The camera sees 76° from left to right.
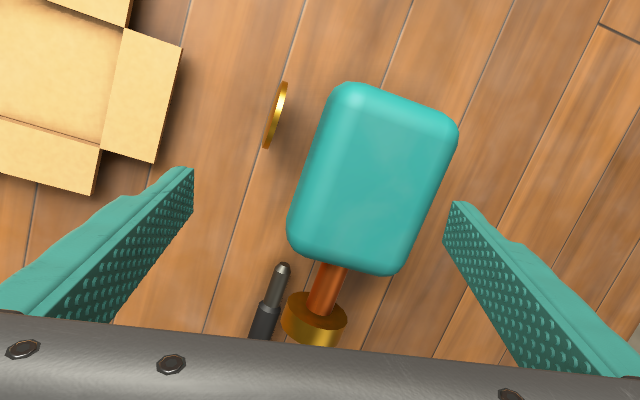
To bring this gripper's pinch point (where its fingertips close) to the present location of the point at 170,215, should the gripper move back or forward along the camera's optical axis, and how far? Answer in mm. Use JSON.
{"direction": "back", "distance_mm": 38}

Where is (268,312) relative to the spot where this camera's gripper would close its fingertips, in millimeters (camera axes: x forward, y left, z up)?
(166, 48, -100)

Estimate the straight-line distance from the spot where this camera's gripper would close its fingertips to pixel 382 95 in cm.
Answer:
9.9

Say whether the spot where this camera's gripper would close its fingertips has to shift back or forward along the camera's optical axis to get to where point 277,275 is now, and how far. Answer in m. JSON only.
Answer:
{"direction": "forward", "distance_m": 0.160}

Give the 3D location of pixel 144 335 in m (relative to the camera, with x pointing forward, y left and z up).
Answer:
(0.074, 0.032, -0.024)

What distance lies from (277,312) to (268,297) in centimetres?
1.7

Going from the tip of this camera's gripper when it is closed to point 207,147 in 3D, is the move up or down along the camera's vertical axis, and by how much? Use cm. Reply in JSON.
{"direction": "up", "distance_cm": 4.7}

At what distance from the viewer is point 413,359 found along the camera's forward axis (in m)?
0.077

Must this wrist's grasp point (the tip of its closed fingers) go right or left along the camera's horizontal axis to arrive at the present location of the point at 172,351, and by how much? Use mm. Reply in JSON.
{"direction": "left", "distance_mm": 27}

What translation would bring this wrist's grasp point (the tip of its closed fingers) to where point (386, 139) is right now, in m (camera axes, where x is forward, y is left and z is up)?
(0.058, -0.042, 0.043)

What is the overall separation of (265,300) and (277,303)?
0.45 inches

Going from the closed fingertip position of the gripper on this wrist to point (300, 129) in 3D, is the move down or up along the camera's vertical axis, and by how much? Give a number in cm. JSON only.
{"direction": "up", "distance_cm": 6.2}

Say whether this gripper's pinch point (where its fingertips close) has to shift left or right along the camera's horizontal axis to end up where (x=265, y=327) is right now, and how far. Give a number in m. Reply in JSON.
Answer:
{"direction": "left", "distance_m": 0.051}

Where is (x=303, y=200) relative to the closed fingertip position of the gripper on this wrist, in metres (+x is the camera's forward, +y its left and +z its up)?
(0.073, 0.012, 0.003)

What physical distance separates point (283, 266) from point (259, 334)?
70mm

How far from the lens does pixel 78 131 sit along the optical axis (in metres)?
0.313

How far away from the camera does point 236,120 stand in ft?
1.099

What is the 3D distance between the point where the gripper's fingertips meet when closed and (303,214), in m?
0.075

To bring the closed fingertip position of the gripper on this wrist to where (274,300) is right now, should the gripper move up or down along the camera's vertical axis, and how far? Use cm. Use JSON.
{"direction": "down", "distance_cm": 8.9}

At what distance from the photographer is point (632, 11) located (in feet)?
1.147
